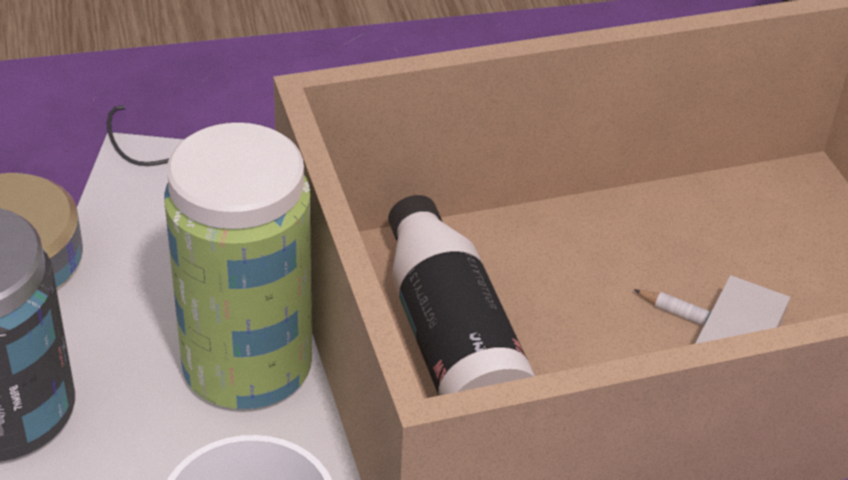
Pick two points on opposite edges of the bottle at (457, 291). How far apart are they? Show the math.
True span ≈ 5.0 cm
Opposite edges: (405, 312), (489, 279)
Apparent span = √((489 - 405)² + (312 - 279)²) = 90 px
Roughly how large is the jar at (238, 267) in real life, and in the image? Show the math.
True span ≈ 15.7 cm
Opposite edges: (235, 123), (241, 408)
Apparent span = √((241 - 235)² + (408 - 123)²) = 285 px
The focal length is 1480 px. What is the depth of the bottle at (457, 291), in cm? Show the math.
Depth = focal length · true span / apparent span = 1480 · 5.0 / 90 = 82.2 cm
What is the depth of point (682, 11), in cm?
110.3
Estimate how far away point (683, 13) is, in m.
1.101
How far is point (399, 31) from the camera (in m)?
1.069
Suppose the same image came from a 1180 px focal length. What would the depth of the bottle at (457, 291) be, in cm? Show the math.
Depth = focal length · true span / apparent span = 1180 · 5.0 / 90 = 65.6 cm
